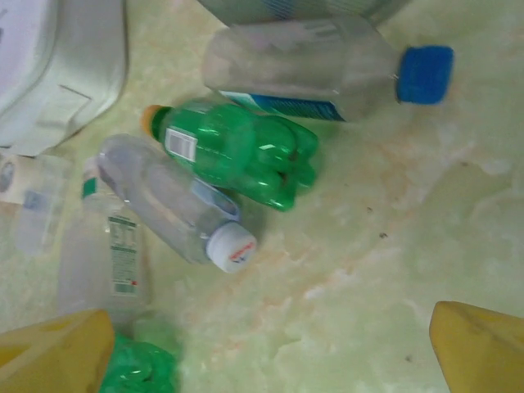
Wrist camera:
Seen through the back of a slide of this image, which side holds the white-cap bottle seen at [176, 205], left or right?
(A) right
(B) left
(A)

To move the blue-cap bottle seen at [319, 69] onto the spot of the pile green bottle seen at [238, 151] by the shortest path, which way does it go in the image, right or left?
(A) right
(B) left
(B)

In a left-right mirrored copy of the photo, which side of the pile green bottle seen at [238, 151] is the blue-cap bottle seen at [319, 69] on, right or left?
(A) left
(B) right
(A)

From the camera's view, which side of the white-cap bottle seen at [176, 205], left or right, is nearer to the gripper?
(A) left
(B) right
(B)

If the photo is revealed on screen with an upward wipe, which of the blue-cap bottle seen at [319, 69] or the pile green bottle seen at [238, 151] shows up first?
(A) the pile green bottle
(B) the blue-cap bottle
(A)

